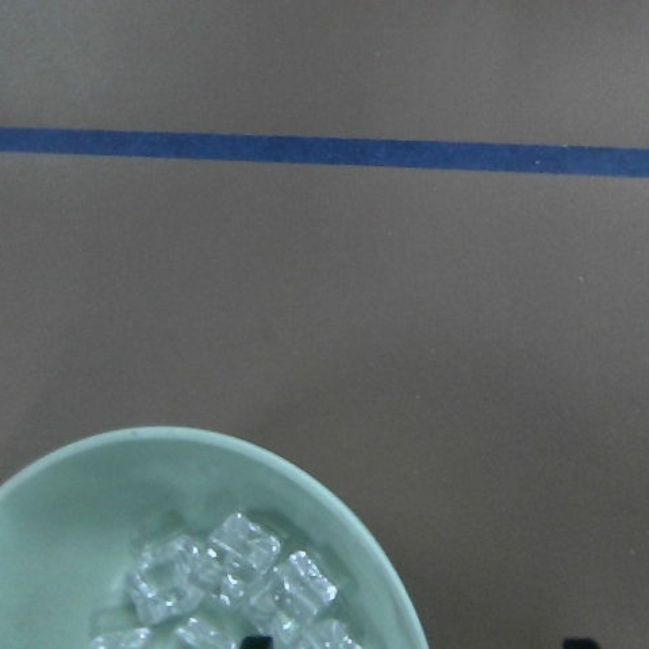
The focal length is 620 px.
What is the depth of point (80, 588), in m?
0.187
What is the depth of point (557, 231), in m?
0.201
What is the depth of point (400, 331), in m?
0.204
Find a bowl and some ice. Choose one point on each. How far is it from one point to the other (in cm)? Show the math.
Bowl: at (42, 555), depth ≈ 17.7 cm
Ice: at (162, 591), depth ≈ 19.1 cm
Gap in the image plane ≈ 3.4 cm
Depth gap = 19.1 - 17.7 = 1.4 cm
Total distance = √(gap in the image plane² + depth gap²) = √(3.4² + 1.4²) = 3.7 cm
